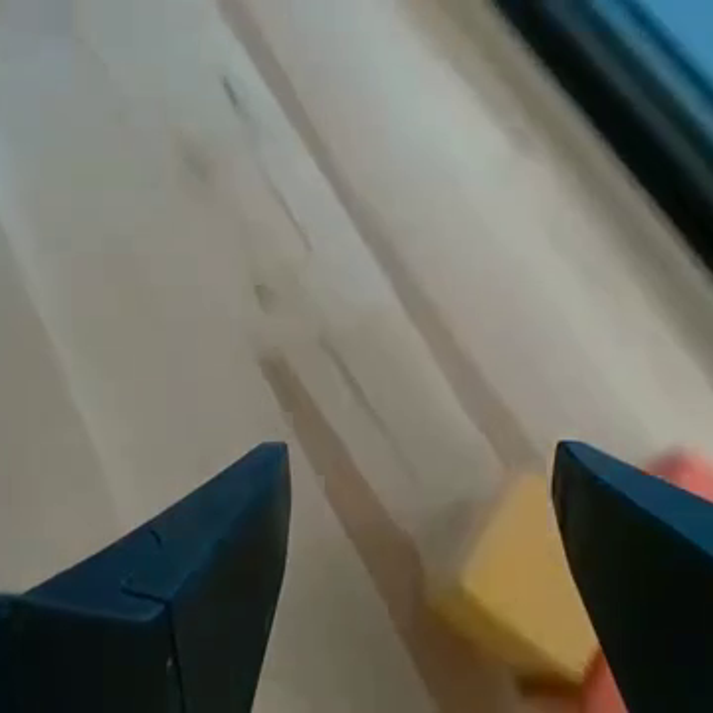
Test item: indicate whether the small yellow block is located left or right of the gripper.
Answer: Right.
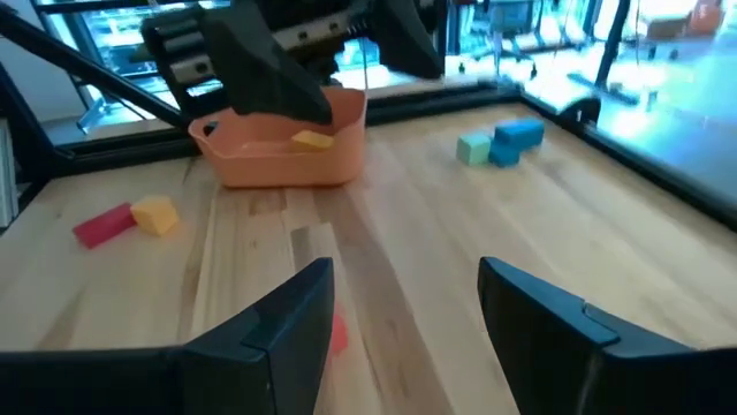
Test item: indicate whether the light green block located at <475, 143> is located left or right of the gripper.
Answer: Right.
